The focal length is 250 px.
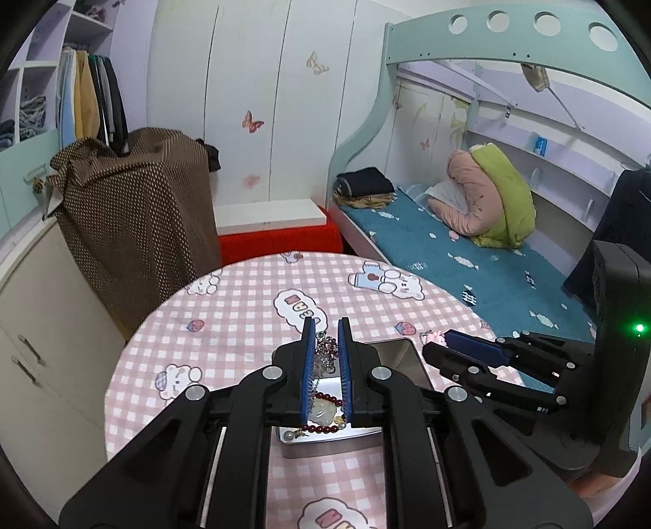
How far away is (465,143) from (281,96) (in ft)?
4.877

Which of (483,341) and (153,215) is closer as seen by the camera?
(483,341)

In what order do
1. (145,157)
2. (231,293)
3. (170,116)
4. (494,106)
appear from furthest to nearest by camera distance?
(494,106), (170,116), (145,157), (231,293)

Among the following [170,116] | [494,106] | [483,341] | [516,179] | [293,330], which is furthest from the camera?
[494,106]

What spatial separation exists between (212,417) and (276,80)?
148.5 cm

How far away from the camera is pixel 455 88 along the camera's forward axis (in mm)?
1344

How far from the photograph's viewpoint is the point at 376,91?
4.212ft

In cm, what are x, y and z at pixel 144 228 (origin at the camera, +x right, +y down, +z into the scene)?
(-53.6, -9.9, 58.9)

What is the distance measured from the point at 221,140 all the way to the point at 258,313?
4.031ft

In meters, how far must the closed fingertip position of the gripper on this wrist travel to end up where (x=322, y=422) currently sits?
0.156

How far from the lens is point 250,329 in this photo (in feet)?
1.046

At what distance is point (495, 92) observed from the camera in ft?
3.467

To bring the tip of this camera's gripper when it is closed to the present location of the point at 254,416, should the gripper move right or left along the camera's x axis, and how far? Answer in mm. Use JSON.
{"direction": "left", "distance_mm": 20}

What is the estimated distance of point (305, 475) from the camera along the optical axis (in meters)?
0.172

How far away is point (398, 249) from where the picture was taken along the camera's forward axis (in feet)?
3.554

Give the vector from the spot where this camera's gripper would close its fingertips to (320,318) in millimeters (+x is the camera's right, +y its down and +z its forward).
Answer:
(-7, 44, 219)

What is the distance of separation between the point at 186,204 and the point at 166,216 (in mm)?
117

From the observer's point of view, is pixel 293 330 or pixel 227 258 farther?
pixel 227 258

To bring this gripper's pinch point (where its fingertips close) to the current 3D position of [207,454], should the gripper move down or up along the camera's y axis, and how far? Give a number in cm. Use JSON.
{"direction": "down", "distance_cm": 2.0}

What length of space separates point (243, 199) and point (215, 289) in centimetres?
119.2

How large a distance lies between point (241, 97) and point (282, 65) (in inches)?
11.43

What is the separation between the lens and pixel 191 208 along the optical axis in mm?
773

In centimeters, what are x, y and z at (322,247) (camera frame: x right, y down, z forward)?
(-2.0, -8.4, 139.3)

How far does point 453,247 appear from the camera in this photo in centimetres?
116.2

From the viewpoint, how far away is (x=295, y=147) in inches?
53.60

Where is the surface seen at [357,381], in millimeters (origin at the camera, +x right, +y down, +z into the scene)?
(11, 40, 77)
